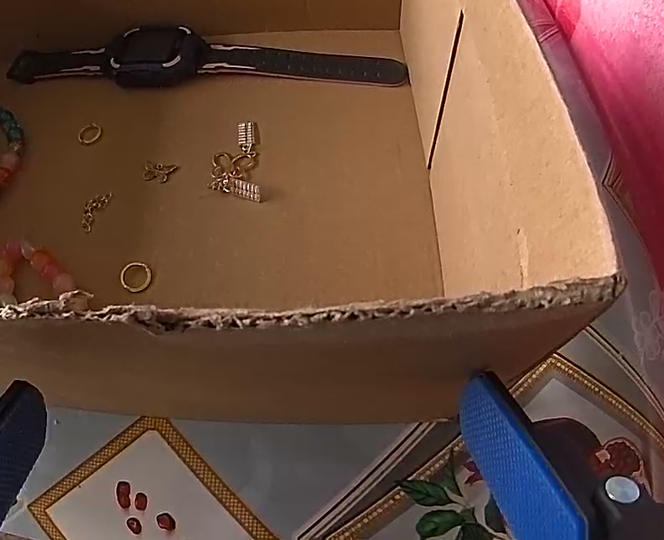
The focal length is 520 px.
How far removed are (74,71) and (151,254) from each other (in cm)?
13.5

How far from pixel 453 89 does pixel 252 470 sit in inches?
5.95

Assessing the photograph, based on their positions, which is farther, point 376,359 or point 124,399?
point 124,399

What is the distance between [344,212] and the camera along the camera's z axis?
0.217 m

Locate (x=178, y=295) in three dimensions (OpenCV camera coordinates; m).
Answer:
(-0.061, 0.011, 0.199)

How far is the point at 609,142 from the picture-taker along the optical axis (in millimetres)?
259

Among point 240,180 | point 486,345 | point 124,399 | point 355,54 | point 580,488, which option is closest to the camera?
point 580,488

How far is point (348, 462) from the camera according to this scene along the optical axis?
172 millimetres

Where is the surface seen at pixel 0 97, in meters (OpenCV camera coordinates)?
(-0.196, -0.103, 0.249)

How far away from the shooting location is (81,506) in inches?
6.24

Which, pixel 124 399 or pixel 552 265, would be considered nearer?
pixel 552 265

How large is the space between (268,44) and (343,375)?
0.216 metres

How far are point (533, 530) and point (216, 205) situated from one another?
0.591ft

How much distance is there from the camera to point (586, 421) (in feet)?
0.579

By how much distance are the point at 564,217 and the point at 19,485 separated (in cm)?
12.0

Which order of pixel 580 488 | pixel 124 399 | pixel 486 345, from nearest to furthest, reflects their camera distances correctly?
pixel 580 488, pixel 486 345, pixel 124 399

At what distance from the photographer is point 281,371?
0.108 meters

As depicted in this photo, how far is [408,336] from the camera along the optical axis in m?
0.087

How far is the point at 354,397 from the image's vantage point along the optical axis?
0.132 meters

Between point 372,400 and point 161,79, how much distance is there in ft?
0.645

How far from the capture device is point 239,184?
8.61 inches

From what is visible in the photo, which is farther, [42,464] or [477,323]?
[42,464]

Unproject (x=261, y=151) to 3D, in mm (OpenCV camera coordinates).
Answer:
(-32, -54, 231)
